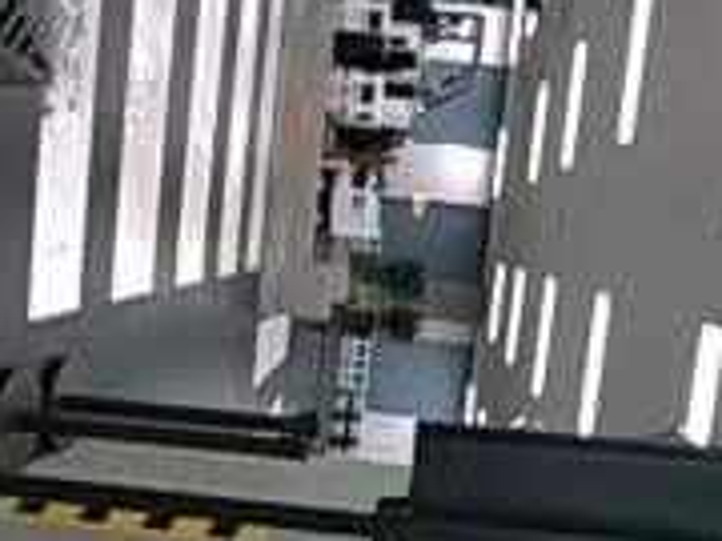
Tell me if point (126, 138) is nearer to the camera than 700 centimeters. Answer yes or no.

Yes.

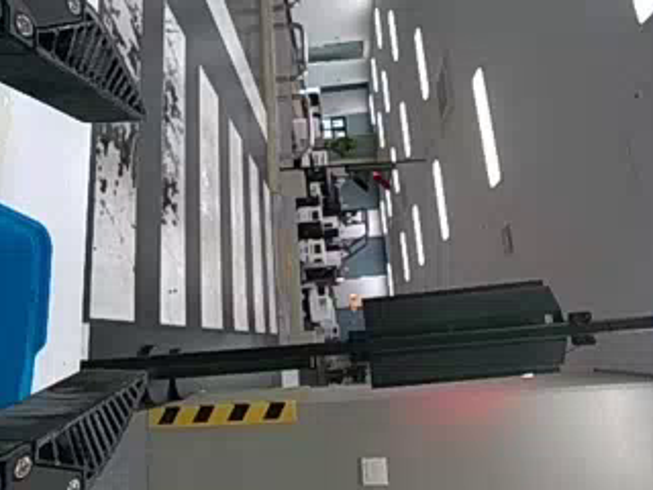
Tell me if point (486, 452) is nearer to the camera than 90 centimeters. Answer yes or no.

No.

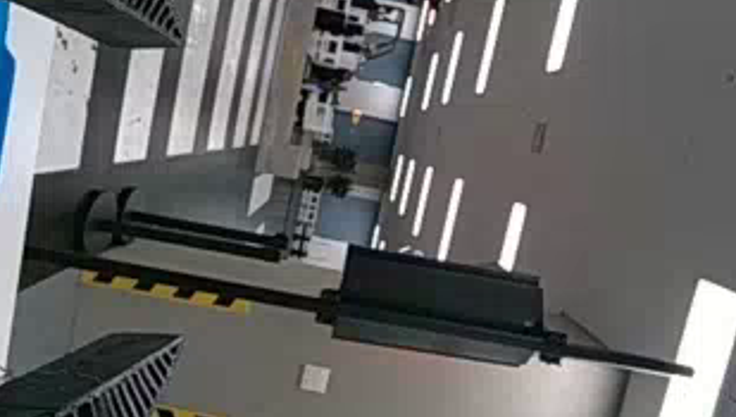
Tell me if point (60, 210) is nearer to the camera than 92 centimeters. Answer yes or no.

No.

